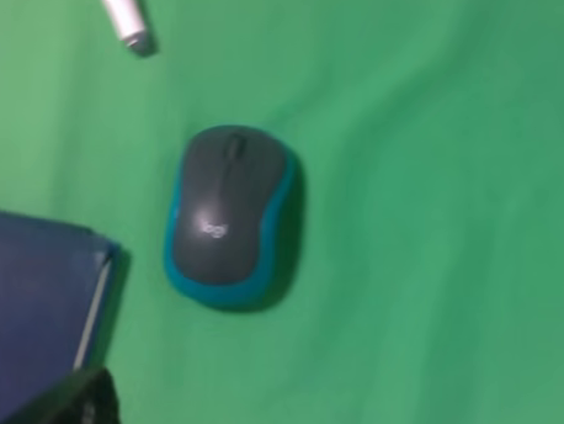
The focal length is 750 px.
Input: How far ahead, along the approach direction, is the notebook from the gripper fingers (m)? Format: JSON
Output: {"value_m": 0.249}
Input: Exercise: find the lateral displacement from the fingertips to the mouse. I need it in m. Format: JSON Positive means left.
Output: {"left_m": 0.071}
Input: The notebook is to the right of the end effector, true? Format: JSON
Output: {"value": false}
